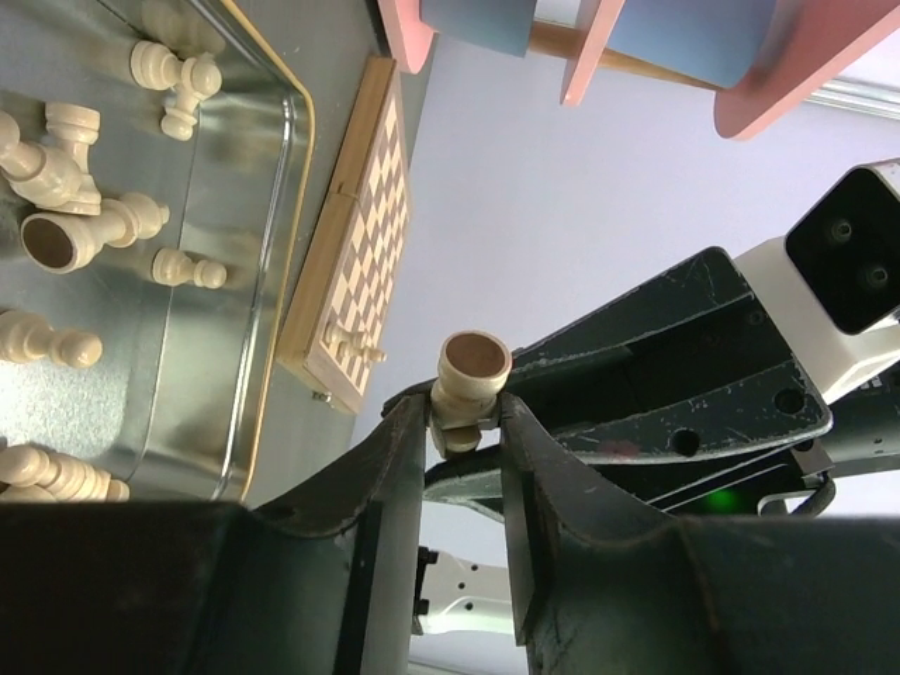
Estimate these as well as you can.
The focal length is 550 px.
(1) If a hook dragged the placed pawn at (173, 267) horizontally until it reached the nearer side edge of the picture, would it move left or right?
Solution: Left
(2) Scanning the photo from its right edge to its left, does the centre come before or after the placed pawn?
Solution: Before
